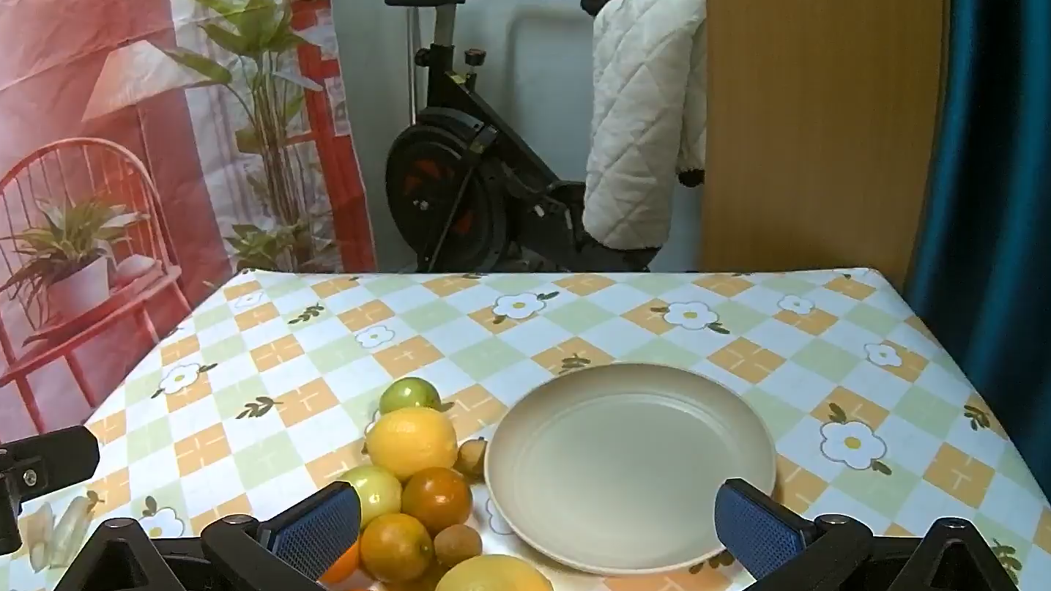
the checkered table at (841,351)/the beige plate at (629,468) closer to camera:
the beige plate
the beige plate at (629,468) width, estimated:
196 mm
